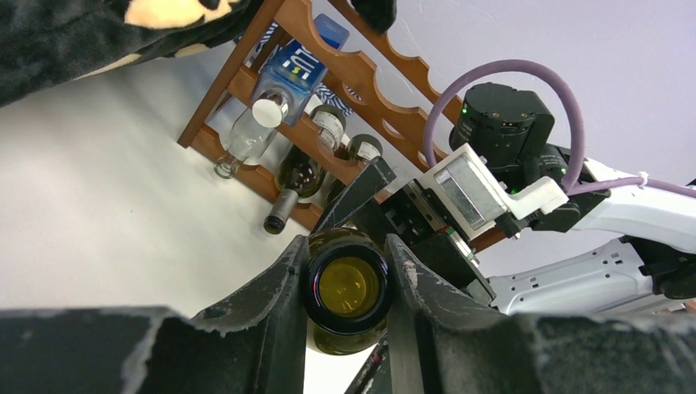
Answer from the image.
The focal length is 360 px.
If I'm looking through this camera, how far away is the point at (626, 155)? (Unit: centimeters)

It's roughly 68.2 cm from the lens.

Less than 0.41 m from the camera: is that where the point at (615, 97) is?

no

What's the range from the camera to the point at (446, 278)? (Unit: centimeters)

27.0 cm or so.

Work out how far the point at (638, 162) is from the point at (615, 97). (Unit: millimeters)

My estimate is 136 mm.

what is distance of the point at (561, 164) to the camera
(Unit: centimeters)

It's roughly 31.7 cm from the lens.

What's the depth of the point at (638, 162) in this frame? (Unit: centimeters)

67.6 cm.

